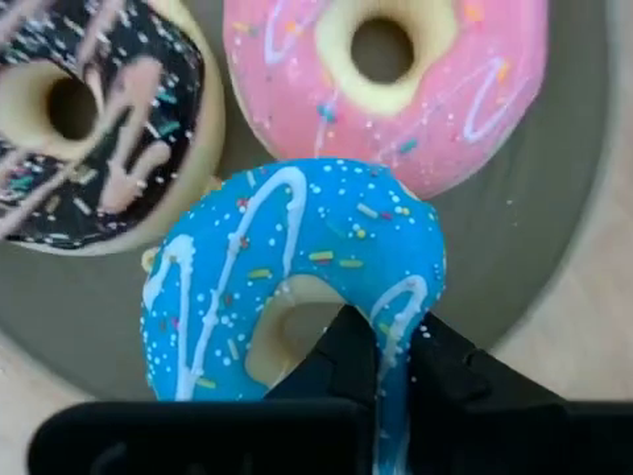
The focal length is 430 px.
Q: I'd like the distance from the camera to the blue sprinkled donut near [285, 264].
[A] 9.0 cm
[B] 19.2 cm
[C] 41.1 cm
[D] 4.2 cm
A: A
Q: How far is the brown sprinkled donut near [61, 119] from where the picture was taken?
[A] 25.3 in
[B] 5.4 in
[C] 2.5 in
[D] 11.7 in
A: B
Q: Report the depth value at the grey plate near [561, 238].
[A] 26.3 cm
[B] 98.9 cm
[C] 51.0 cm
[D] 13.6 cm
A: D
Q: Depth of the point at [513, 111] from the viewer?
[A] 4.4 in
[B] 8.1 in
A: A
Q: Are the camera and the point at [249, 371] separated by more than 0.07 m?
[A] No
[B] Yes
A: B
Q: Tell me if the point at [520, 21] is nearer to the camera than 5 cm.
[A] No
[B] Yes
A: A
